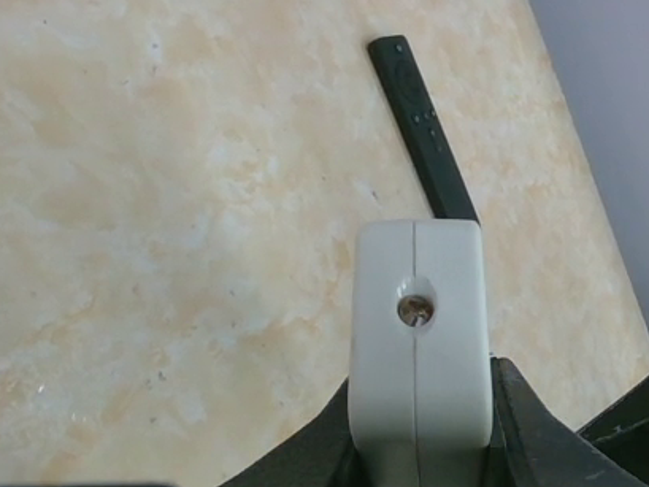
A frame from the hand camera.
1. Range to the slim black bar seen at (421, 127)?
~48.6 cm
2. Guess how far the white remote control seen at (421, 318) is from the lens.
~10.0 cm
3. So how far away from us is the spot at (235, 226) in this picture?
~36.1 cm
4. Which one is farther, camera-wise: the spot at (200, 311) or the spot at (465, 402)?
the spot at (200, 311)
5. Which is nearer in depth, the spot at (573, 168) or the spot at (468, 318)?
the spot at (468, 318)
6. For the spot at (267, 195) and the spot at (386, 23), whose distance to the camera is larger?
the spot at (386, 23)
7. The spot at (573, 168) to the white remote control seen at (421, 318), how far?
~64.3 cm
